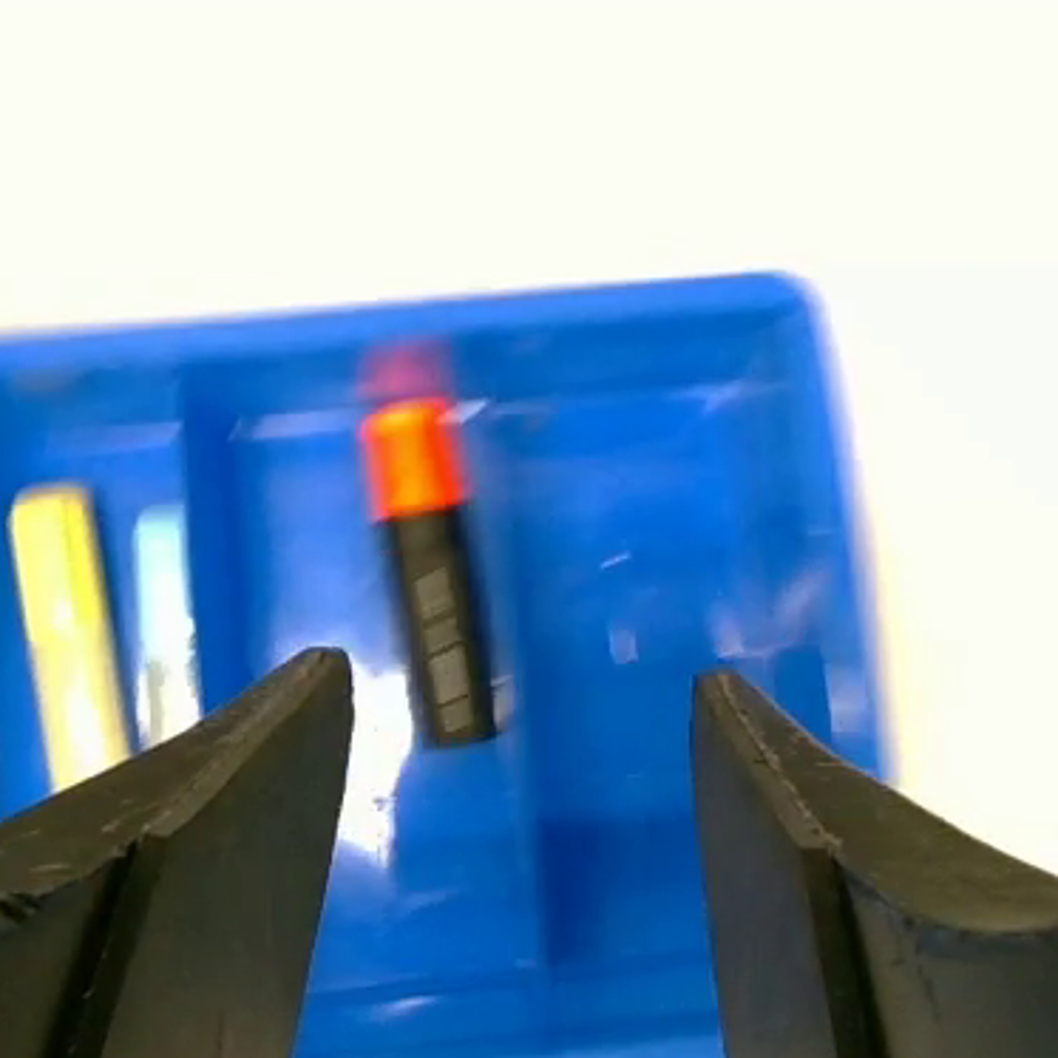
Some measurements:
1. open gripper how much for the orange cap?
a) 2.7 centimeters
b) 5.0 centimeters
a)
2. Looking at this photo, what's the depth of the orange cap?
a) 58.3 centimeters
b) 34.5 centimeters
b)
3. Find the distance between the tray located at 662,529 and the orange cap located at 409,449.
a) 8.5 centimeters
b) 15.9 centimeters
a)
